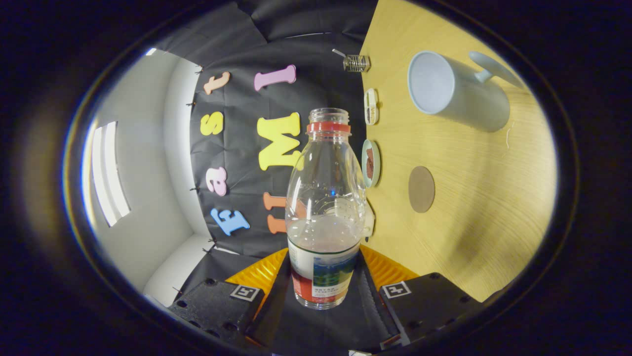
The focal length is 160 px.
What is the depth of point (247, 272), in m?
0.089
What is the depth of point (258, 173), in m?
0.976
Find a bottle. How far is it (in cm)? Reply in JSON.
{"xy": [326, 203], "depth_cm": 9.5}
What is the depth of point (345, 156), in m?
0.099
